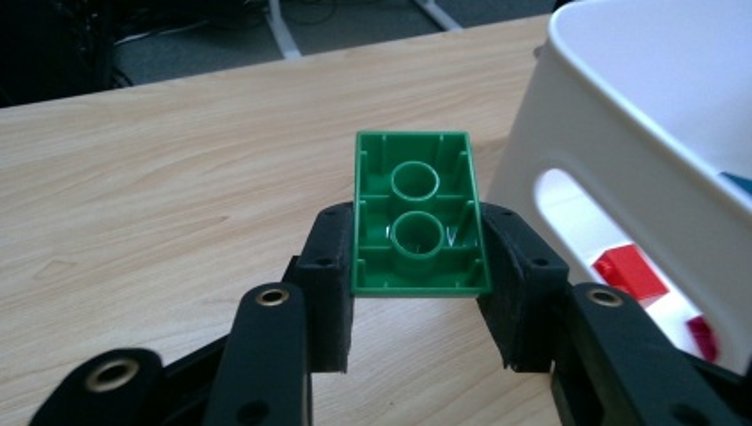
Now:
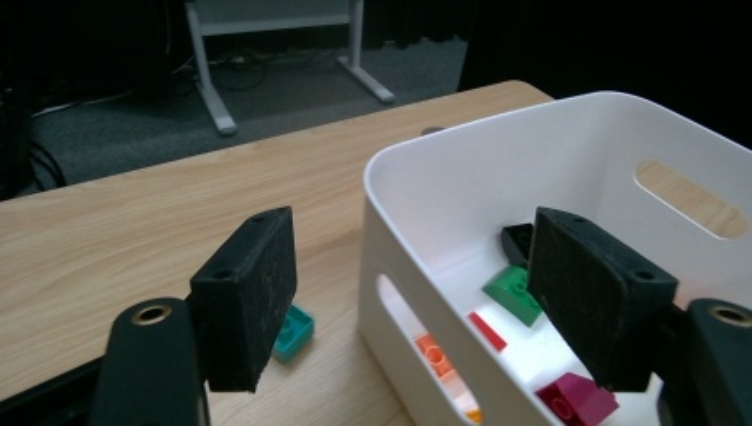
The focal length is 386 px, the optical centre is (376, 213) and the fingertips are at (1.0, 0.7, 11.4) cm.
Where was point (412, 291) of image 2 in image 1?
[609, 177]
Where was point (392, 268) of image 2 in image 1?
[576, 153]
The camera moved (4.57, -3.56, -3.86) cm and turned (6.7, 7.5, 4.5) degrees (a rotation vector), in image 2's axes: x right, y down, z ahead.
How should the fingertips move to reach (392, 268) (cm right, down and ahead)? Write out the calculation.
Match in image 1: (576, 153)
Lens distortion: small
Without the rotation = (576, 153) rotated by (-6.7, -7.5, -4.5) degrees = (510, 188)
Disparity in x = 510 − 392 = 118 px
Pixels from centre = 510 − 376 = 134 px
Depth = (focal length × move right − pixels from centre × move ahead) / disparity = (386 × 4.57 − 134 × (-3.86)) / 118 = (1764.02 − (-517.24)) / 118 = 2281.26 / 118 = 19.3 cm
Right of the camera = (x − centre x) × depth / focal length = (392 − 376) × 19.3 / 386 = 0.8 cm
Down from the camera = (y − centre y) × depth / focal length = (268 − 213) × 19.3 / 386 = 2.8 cm
From the fingertips = (right, down, depth) − fingertips = (0.8, 2.8, 19.3) − (1.0, 0.7, 11.4) = (-0.2, 2.1, 7.9) cm
Between the fingers? no
